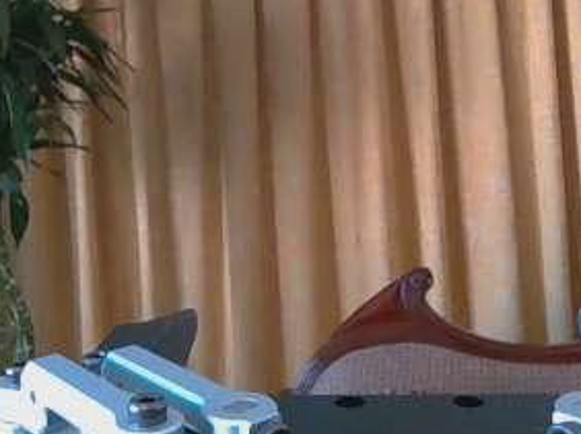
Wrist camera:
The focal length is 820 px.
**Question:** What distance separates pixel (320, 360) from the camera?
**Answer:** 72.6 in.

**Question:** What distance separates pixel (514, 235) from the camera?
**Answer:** 89.9 in.

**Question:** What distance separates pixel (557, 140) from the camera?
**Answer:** 88.7 in.

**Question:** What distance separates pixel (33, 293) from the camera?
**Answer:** 99.8 in.

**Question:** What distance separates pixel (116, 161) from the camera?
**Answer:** 99.1 in.

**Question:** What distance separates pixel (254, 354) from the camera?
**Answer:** 98.0 in.

